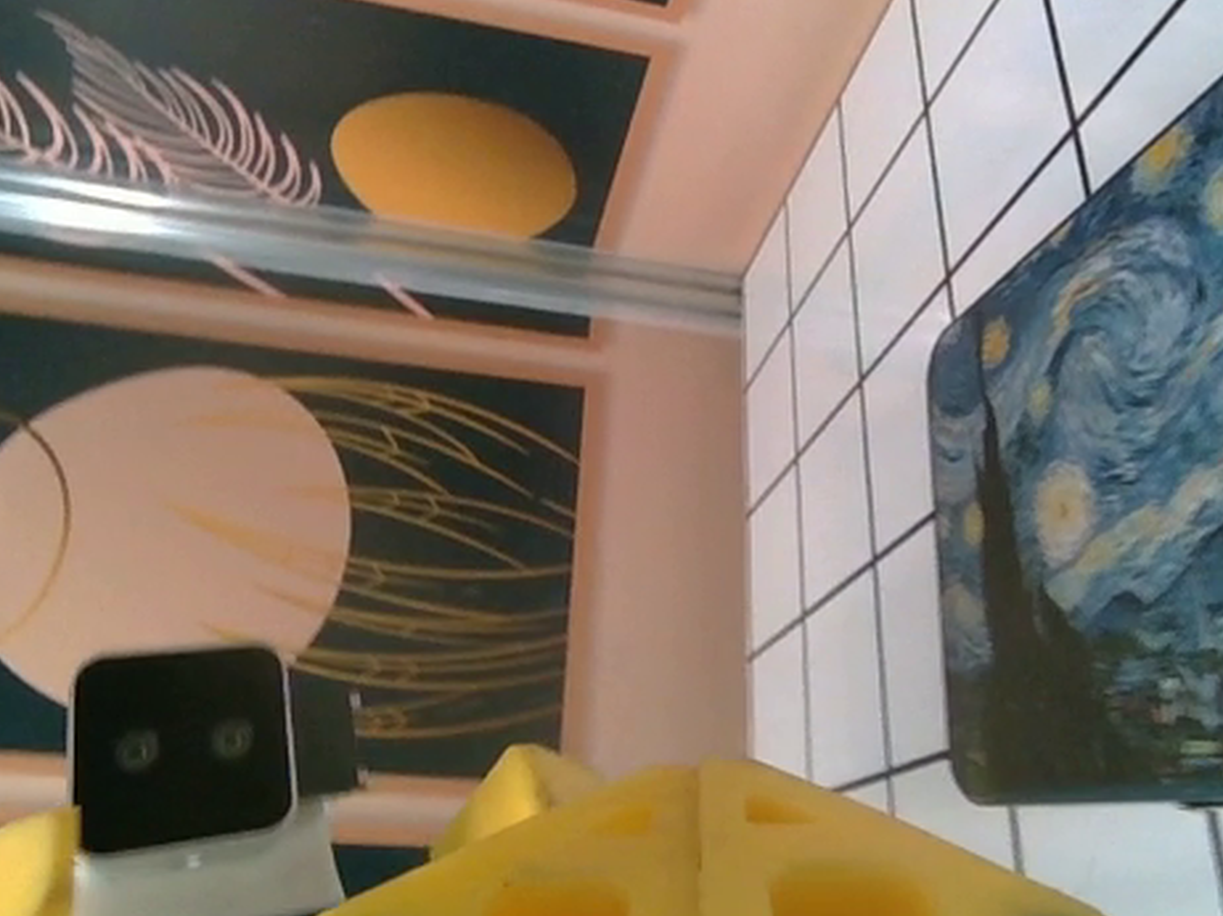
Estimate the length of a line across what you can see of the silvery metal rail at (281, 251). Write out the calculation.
Real size ~ 5.3 cm
Edges: (277, 277), (288, 209)
Size in pixels = sqrt((288 - 277)**2 + (277 - 209)**2) = 69 px
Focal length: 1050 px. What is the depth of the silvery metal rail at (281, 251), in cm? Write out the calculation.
Distance = focal length * real size / size in pixels = 1050 * 5.3 / 69 = 80.7 cm
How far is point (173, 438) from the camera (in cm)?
74.5
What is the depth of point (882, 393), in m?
0.525
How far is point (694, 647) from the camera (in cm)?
76.1
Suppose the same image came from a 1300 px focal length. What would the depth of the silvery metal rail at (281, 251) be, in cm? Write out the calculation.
Distance = focal length * real size / size in pixels = 1300 * 5.3 / 69 = 99.9 cm
